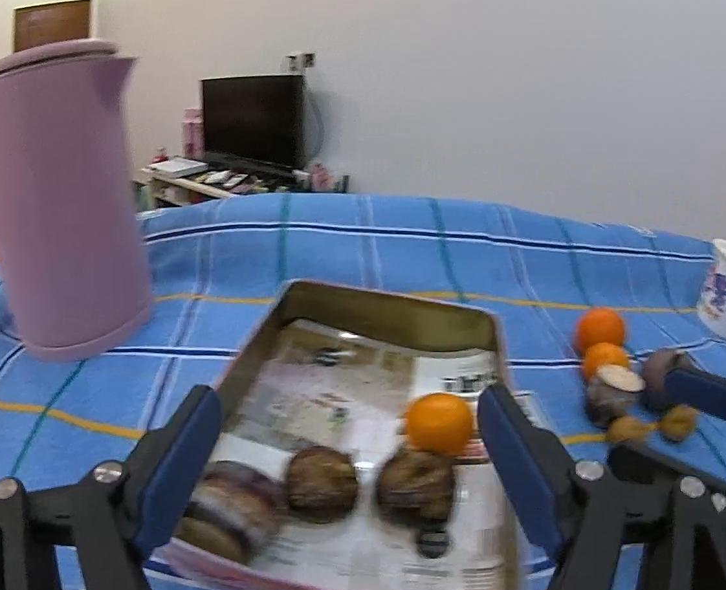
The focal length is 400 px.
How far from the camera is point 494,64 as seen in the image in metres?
1.180

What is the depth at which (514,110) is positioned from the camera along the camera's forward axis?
1215 mm

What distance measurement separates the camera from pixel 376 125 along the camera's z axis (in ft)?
5.062

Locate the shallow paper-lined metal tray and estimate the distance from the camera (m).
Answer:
(391, 309), 0.275 m

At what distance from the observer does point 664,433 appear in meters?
0.212

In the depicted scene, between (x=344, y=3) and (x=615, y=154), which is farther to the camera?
(x=344, y=3)

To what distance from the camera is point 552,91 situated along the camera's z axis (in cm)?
110.9

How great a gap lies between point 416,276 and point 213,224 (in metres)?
0.201

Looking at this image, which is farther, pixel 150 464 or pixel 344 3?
pixel 344 3

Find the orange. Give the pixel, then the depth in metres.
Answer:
(439, 423), 0.190 metres

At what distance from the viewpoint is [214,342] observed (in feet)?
0.904

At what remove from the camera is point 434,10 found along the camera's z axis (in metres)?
1.198

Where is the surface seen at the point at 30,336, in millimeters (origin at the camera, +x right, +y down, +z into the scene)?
(-259, 34, 227)

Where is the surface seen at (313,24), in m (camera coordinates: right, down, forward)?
(-0.216, -1.235, 1.494)

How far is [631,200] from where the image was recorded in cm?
109.1

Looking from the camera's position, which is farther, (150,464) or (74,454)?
(74,454)

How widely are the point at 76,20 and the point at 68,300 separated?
4343mm

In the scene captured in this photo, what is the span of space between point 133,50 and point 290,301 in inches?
133.83

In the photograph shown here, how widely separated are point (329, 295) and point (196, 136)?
223.8cm
